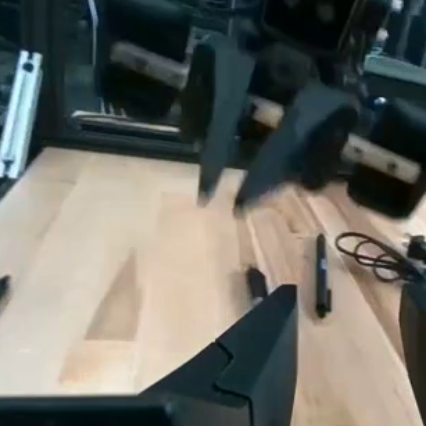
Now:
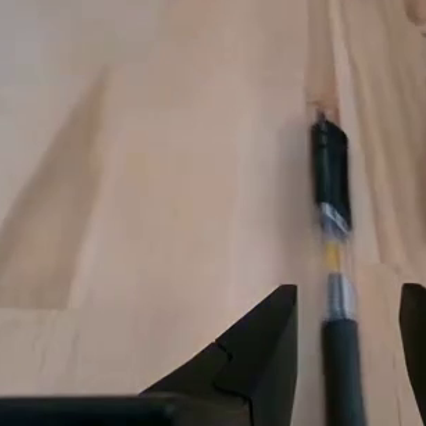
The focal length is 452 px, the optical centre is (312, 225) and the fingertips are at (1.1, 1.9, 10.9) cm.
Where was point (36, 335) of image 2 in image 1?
[125, 350]
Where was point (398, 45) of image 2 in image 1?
[285, 241]
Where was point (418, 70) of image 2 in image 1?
[296, 251]
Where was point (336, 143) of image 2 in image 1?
[260, 278]
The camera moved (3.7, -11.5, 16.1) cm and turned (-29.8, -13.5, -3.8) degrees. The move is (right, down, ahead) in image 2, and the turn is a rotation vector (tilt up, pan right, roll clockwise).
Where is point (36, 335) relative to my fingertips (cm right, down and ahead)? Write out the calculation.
In image 1: (125, 350)
Lens distortion: small
Without the rotation = (125, 350) rotated by (29.8, 13.5, 3.8) degrees = (243, 100)
Shift in y = 100 - 335 = -235 px
Pixels from centre = 100 - 225 = -125 px
Depth = (focal length · move down - pixels from centre · move ahead) / shift = (452 · (-11.5) - (-125) · 16.1) / (-235) = (-5198 - (-2012.5)) / (-235) = -3185.5 / (-235) = 13.6 cm
Right of the camera = (x - centre x) · depth / focal length = (36 - 312) · 13.6 / 452 = -8.3 cm
Down from the camera = (y - centre y) · depth / focal length = (335 - 225) · 13.6 / 452 = 3.3 cm
Offset = (right, down, depth) - fingertips = (-8.3, 3.3, 13.6) - (1.1, 1.9, 10.9) = (-9.4, 1.4, 2.7) cm
Would closing now pinch that exact spot? no
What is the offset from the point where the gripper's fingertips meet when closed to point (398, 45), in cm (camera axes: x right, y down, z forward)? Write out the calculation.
In image 1: (285, 241)
Lens distortion: small
Without the rotation = (285, 241) rotated by (29.8, 13.5, 3.8) degrees = (406, -14)
Shift in y = -14 - 45 = -59 px
Pixels from centre = -14 - 225 = -239 px
Depth = (focal length · move down - pixels from centre · move ahead) / shift = (452 · (-11.5) - (-239) · 16.1) / (-59) = (-5198 - (-3847.9)) / (-59) = -1350.1 / (-59) = 22.9 cm
Right of the camera = (x - centre x) · depth / focal length = (398 - 312) · 22.9 / 452 = 4.4 cm
Down from the camera = (y - centre y) · depth / focal length = (45 - 225) · 22.9 / 452 = -9.1 cm
Offset = (right, down, depth) - fingertips = (4.4, -9.1, 22.9) - (1.1, 1.9, 10.9) = (3.3, -11.0, 12.0) cm
Would closing now pinch that exact spot? no
